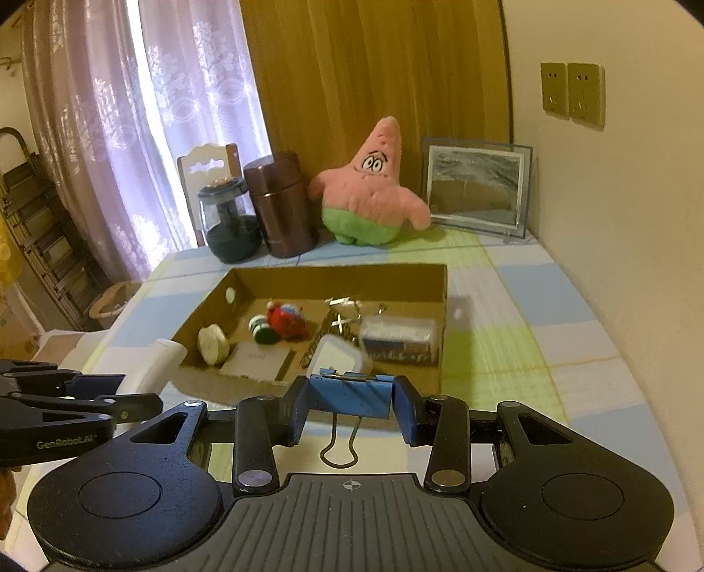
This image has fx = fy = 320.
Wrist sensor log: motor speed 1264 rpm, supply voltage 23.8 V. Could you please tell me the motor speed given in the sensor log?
The motor speed is 1264 rpm.

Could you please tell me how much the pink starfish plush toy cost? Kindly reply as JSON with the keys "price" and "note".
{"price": null, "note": "Sorry, the price can't be told from the photo."}

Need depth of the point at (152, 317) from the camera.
About 543 millimeters

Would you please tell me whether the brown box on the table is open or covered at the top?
Open at the top.

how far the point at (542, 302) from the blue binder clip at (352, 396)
About 394 millimeters

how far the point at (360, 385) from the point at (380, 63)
About 608 millimeters

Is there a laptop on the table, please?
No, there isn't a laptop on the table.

